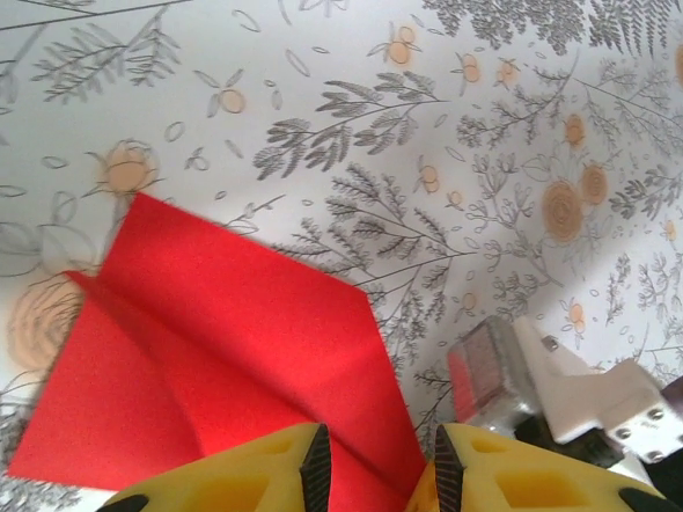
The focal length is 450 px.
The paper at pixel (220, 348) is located 10.0 cm from the end effector's fingertips.
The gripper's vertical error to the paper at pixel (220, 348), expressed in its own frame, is 2.7 cm down.
